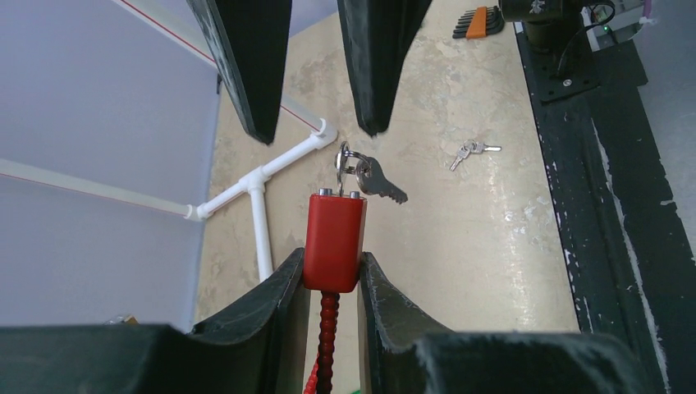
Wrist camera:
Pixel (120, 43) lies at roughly 75.8 cm from the camera.
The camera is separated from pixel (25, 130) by 58.6 cm.
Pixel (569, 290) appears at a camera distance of 40.5 cm.
